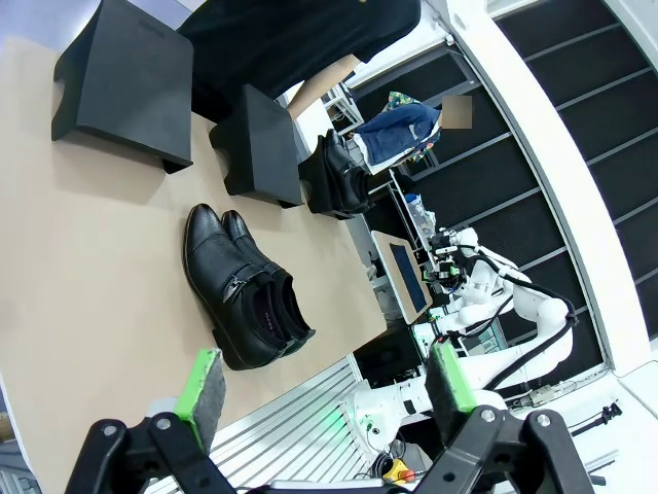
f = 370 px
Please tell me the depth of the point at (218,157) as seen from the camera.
74.7 centimeters
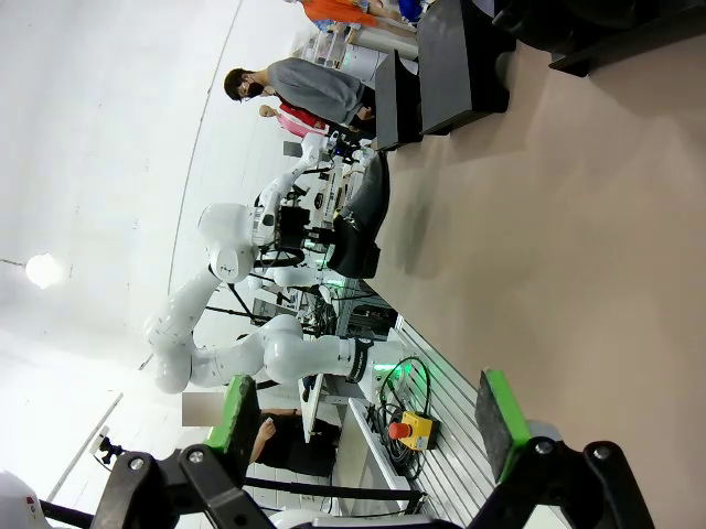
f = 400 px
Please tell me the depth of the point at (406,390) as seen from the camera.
106.1 centimeters
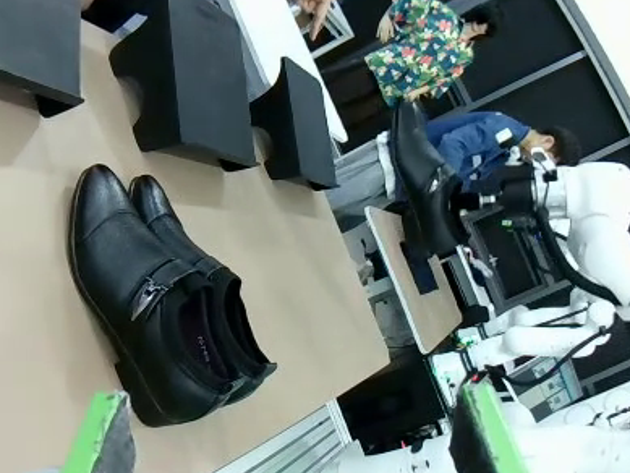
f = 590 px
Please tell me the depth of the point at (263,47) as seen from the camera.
144.9 centimeters
